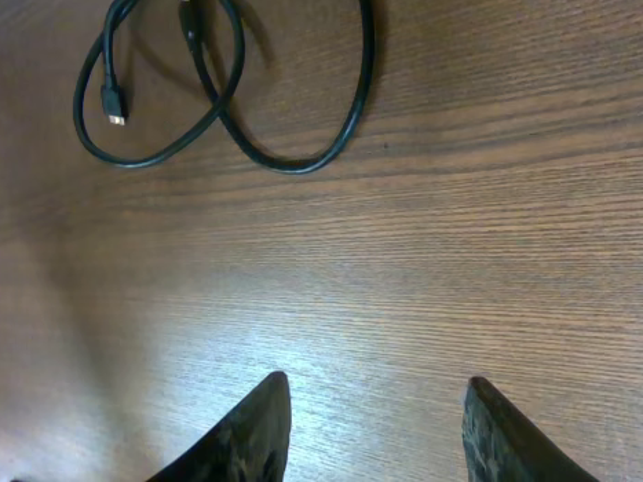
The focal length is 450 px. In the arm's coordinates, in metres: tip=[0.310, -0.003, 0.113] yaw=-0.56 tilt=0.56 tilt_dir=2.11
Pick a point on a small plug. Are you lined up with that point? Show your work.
Small plug: pixel (113, 97)
Spot straight below the gripper: (515, 267)
Gap right in the picture ≈ -0.279 m
Gap up in the picture ≈ 0.087 m
Picture right, in the arm's axes = (cos(yaw), sin(yaw)) = (cos(-0.56), sin(-0.56)) = (0.847, -0.531)
Picture up, in the arm's axes = (-sin(yaw), cos(yaw)) = (0.531, 0.847)
Move = gap right × picture right + gap up × picture up = -0.279 × (0.847, -0.531) + 0.087 × (0.531, 0.847) = (-0.190, 0.222) m
New position = tip + move = (0.310, -0.003) + (-0.190, 0.222) = (0.120, 0.219) m
Distance to move = √((-0.190)² + 0.222²) = 0.292 m
Lined up (within 0.02 m)? 0.292 ≥ 0.02, so no
